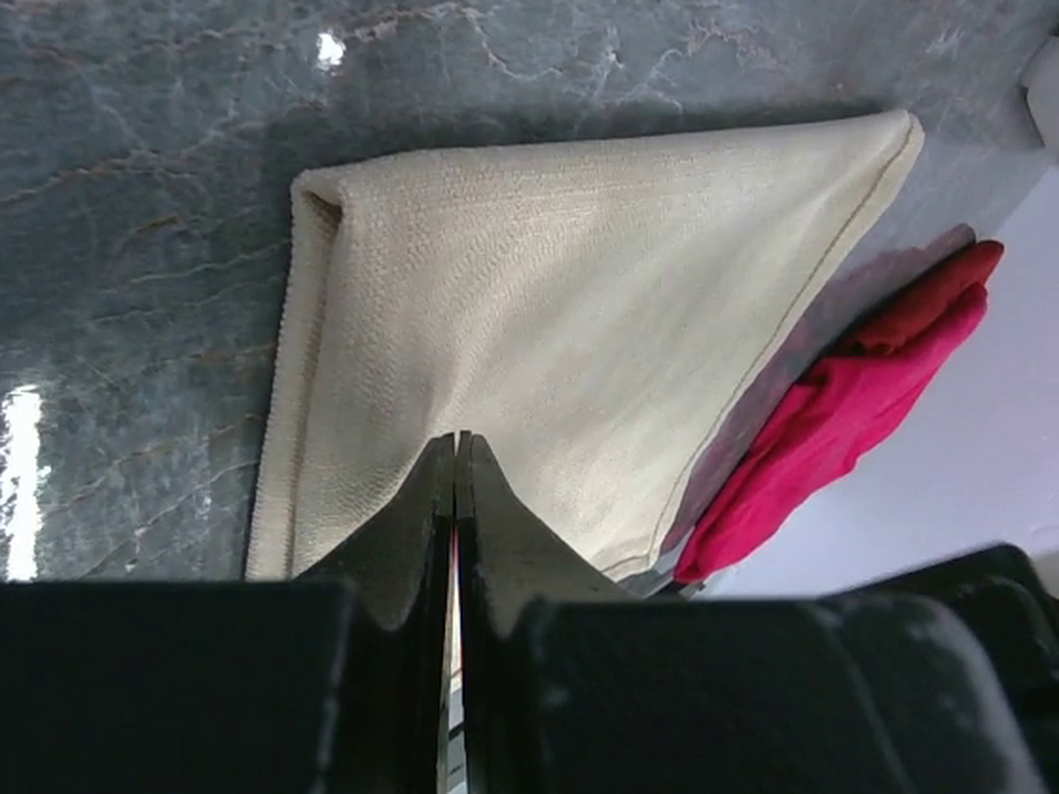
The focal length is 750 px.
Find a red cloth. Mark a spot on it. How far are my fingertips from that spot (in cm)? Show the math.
Where the fingertips would meet: pixel (455, 448), depth ≈ 14.9 cm
Red cloth: pixel (862, 389), depth ≈ 45.0 cm
Forward = object depth − fingertip depth = 45.0 − 14.9 = 30.1 cm
Right of the fingertips ≈ 24.5 cm
Down from the fingertips ≈ 0.2 cm
Straight-line distance = √(forward² + right² + down²) = √(30.1² + 24.5² + 0.2²) = 38.8 cm
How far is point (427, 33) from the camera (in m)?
0.109
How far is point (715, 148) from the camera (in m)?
0.170
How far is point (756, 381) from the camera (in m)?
0.384
